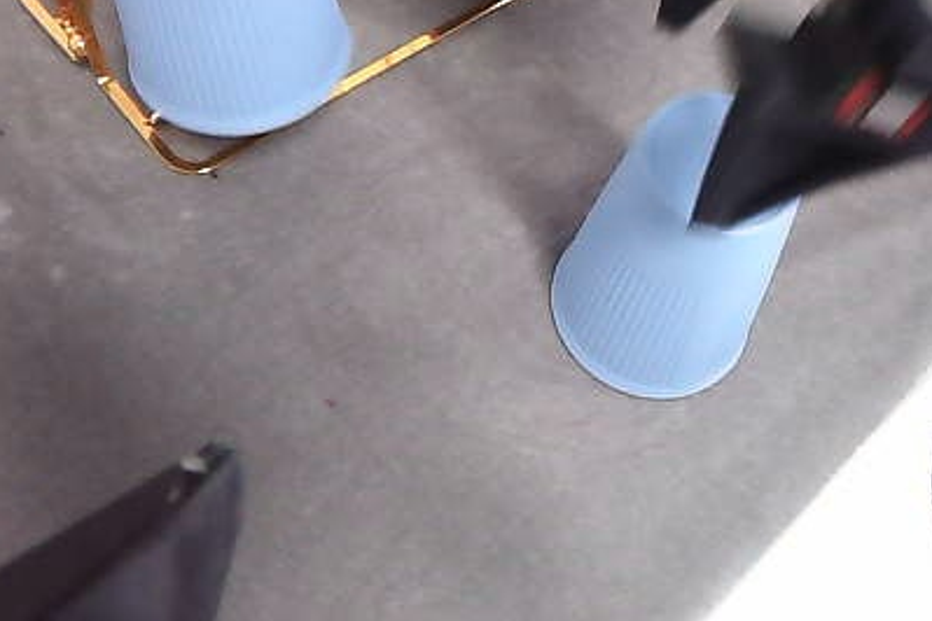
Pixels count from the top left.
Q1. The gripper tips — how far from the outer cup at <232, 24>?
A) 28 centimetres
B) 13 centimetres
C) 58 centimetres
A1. A

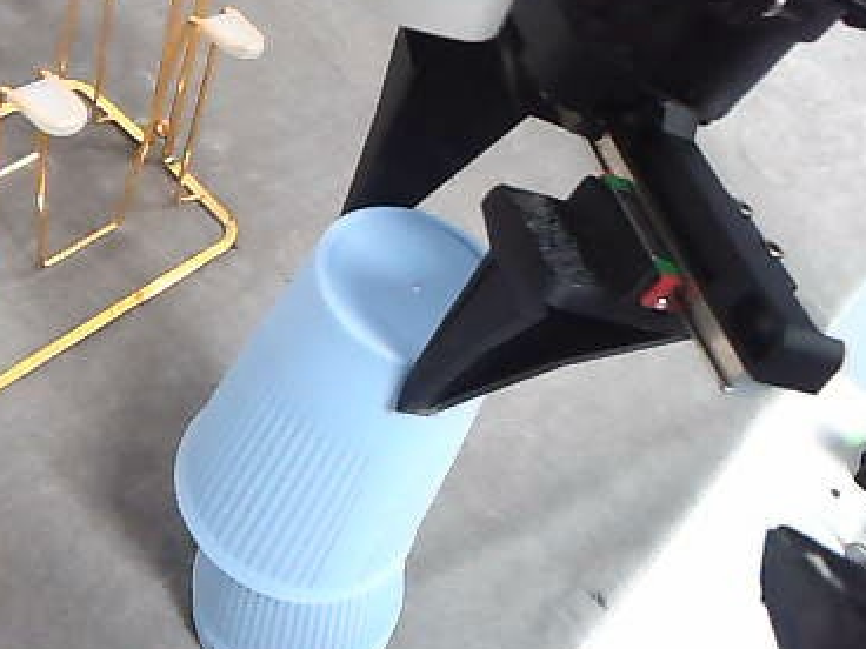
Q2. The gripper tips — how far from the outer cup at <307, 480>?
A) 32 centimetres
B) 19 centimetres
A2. B

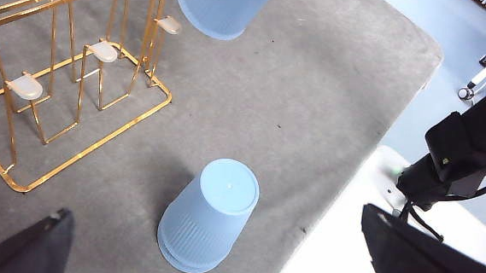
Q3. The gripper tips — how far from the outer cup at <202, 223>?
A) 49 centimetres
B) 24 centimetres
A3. B

